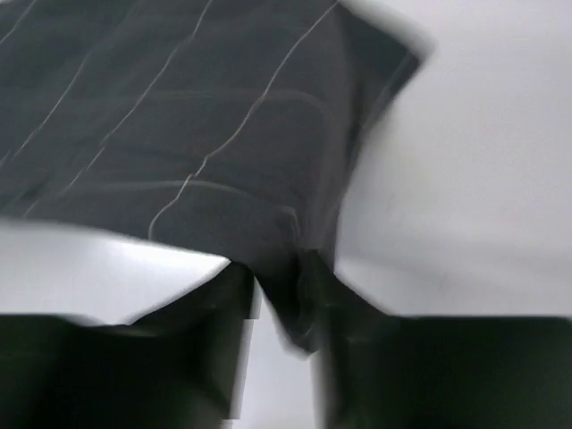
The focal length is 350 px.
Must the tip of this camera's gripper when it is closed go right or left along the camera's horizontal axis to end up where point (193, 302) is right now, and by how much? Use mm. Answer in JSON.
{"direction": "left", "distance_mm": 20}

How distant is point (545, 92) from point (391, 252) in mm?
223

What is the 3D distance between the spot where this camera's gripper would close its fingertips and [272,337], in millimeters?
211

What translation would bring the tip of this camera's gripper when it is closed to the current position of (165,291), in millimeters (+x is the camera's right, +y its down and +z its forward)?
(-120, 59, 194)

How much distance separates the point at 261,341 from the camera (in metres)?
0.33

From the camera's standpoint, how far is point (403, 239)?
338 mm

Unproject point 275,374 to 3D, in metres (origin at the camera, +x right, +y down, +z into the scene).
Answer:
(-0.017, 0.154, 0.330)

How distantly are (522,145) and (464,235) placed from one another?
107mm

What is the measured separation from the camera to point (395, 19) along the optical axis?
36.2 centimetres

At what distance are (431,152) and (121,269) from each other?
328mm

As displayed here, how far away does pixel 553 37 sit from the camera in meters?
0.35

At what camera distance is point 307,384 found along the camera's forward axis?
32.7cm

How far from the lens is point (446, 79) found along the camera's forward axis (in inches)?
13.88

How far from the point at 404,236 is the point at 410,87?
0.15 m

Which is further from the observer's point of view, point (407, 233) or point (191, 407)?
point (407, 233)

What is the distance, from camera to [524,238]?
33.1 cm

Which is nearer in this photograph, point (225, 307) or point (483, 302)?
point (225, 307)

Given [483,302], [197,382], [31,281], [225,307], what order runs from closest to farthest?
[197,382]
[225,307]
[483,302]
[31,281]

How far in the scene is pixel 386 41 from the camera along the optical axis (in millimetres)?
357

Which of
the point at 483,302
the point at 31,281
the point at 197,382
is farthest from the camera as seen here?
the point at 31,281

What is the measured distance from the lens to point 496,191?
338 mm

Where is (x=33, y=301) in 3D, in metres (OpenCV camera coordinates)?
(-0.263, 0.091, 0.350)

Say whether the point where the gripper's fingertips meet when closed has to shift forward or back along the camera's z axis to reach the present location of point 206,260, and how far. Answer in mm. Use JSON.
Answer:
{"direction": "forward", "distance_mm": 194}

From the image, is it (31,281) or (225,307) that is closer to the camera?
(225,307)

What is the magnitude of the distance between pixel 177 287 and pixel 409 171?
0.837 feet

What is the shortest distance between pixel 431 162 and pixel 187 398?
33.2 centimetres

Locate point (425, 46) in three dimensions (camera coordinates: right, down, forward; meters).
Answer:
(0.136, -0.170, 0.358)
